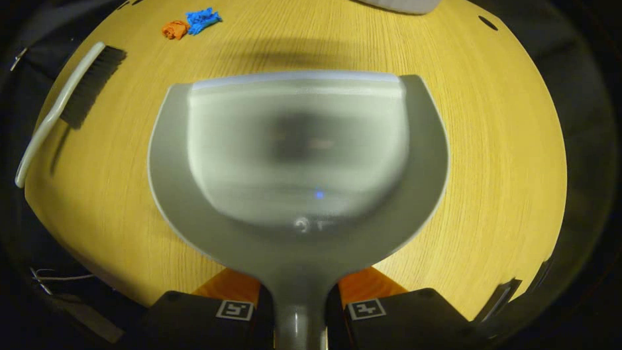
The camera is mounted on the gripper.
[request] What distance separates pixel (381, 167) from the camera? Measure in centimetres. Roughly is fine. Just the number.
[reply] 15
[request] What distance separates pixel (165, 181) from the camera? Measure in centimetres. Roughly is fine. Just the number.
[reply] 12
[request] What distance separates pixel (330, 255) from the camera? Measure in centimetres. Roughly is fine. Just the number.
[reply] 12
